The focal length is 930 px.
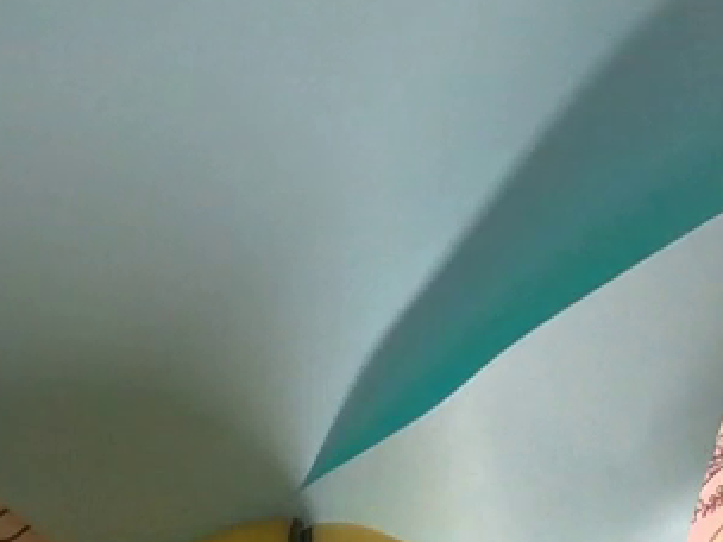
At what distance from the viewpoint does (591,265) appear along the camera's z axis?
10.8 cm

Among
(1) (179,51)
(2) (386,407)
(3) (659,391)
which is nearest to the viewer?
(1) (179,51)

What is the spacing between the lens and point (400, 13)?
0.085 metres

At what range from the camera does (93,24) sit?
0.069 metres

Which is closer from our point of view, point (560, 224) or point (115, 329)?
point (115, 329)

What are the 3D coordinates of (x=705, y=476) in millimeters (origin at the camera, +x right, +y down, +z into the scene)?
(50, 30, 141)

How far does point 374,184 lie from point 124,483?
3.5cm

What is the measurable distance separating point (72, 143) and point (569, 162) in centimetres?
5.6

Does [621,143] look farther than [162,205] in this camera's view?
Yes

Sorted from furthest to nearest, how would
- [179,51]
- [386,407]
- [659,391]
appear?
[659,391]
[386,407]
[179,51]

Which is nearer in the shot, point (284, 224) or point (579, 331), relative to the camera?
point (284, 224)

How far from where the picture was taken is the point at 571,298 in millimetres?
107

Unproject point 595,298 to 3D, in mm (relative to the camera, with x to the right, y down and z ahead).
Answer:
(27, 3, 110)

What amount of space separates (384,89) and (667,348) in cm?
5.8

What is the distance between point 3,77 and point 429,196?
0.043 m

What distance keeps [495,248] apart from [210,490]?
0.126 feet

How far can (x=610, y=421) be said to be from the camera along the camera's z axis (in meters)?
0.118

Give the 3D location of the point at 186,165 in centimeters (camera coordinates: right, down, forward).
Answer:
(-1.5, -0.9, 7.6)

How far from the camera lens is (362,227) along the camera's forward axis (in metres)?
0.088

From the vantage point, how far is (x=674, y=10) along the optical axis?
4.23 inches

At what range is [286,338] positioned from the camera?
86 mm

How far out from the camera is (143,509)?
82 mm

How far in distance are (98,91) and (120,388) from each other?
25 mm
